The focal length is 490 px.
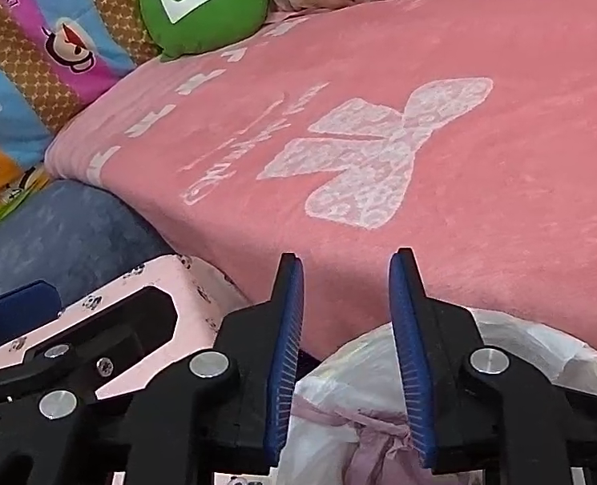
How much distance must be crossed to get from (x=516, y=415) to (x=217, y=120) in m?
0.786

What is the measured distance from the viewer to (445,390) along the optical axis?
0.274 feet

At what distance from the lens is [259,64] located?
0.924 metres

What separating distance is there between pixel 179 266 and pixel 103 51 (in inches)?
32.13

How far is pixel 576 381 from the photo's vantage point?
0.291 m

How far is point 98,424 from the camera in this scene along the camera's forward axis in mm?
78

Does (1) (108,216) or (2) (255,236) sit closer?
(2) (255,236)

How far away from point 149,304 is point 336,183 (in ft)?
1.262

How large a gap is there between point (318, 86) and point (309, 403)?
0.527 metres

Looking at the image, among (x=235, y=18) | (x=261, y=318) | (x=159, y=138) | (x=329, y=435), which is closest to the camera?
(x=261, y=318)

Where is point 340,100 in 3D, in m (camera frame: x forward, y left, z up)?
(0.667, -0.057, 0.196)

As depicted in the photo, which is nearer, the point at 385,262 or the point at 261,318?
the point at 261,318

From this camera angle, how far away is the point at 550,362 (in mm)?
309

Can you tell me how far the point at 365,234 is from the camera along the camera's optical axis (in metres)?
0.442

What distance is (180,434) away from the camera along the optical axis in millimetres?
72

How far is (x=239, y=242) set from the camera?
554 mm

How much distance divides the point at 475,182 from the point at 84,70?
104.9cm

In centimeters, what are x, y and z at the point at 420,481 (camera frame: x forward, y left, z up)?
(39.3, -9.9, -21.4)

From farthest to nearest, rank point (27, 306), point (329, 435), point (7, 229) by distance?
point (7, 229) → point (329, 435) → point (27, 306)

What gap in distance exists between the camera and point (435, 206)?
1.407ft

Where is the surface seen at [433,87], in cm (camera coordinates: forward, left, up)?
(58.5, -16.8, 19.2)

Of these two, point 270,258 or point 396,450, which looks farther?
point 270,258

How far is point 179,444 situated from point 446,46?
70.9cm
